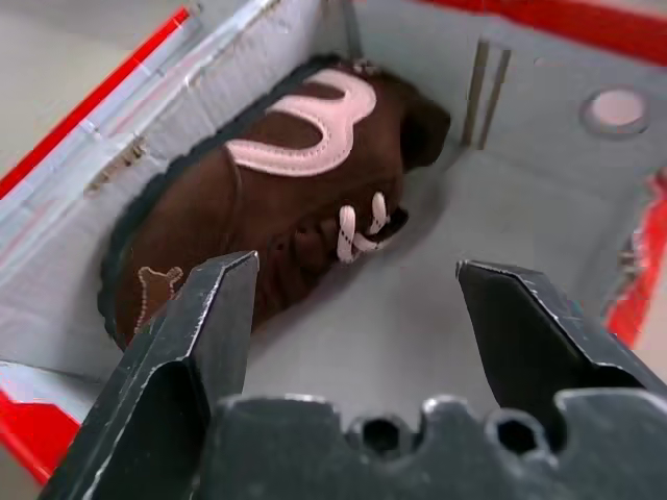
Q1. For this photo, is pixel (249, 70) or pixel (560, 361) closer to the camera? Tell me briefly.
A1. Pretty sure it's pixel (560, 361).

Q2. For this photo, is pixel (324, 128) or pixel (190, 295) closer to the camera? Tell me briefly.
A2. Pretty sure it's pixel (190, 295).

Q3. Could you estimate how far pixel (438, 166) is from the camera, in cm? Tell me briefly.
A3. Maybe 21.6 centimetres.

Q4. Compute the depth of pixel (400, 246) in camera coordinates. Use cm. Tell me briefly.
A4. Maybe 19.9 centimetres.

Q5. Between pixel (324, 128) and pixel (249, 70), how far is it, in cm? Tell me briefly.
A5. 5.1 centimetres

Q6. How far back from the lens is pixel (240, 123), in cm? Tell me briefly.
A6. It's 18.8 centimetres away.

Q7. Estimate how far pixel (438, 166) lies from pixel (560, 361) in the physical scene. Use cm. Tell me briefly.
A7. Roughly 16.5 centimetres.

